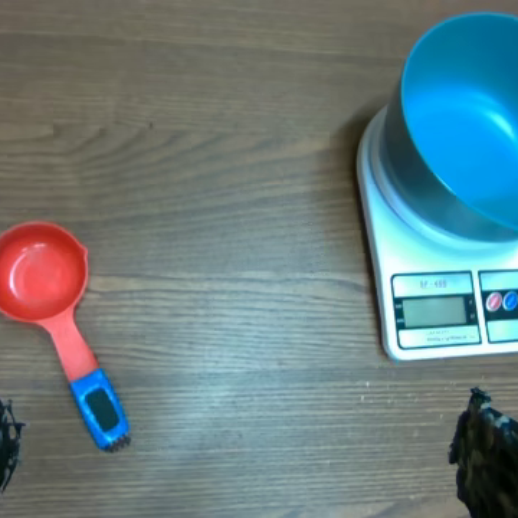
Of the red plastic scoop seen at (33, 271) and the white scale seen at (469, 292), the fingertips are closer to the red plastic scoop.
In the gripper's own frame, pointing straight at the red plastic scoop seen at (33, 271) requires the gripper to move down.
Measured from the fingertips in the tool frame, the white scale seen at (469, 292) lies 17.4 cm to the right, 10.5 cm down and 23.5 cm forward.
